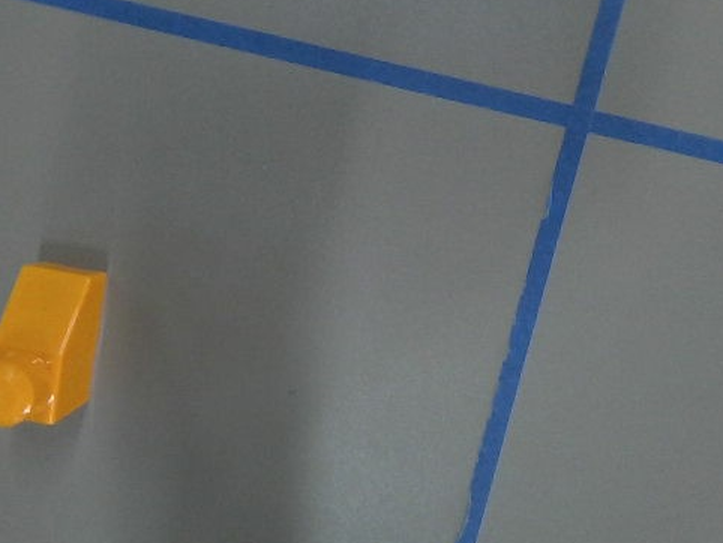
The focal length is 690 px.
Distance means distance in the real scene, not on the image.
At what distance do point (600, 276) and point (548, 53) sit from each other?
0.338ft

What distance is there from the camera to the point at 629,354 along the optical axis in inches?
12.65

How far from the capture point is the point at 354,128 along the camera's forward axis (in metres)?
0.313

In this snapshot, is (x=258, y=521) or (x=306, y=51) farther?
(x=258, y=521)

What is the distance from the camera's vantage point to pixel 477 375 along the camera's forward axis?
0.324 meters

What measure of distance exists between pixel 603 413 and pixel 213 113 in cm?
22.7

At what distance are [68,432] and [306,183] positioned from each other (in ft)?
0.541

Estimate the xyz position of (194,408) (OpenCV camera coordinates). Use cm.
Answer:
(-7.9, 6.5, 32.8)

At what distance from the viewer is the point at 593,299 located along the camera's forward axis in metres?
0.319

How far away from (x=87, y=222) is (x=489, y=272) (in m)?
0.186

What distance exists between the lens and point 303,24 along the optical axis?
308mm

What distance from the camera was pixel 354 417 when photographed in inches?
12.88

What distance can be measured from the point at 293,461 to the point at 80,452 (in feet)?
0.336

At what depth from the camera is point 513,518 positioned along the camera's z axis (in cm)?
33.1

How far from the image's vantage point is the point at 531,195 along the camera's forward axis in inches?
12.38

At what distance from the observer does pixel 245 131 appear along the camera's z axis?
31.4 centimetres

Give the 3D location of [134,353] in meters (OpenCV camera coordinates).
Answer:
(-0.107, 0.038, 0.326)

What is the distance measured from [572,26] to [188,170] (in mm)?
183

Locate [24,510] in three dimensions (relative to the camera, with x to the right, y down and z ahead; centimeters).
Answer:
(-16.3, 11.6, 33.5)

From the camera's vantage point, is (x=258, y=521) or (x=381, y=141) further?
(x=258, y=521)

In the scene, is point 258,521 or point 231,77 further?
point 258,521
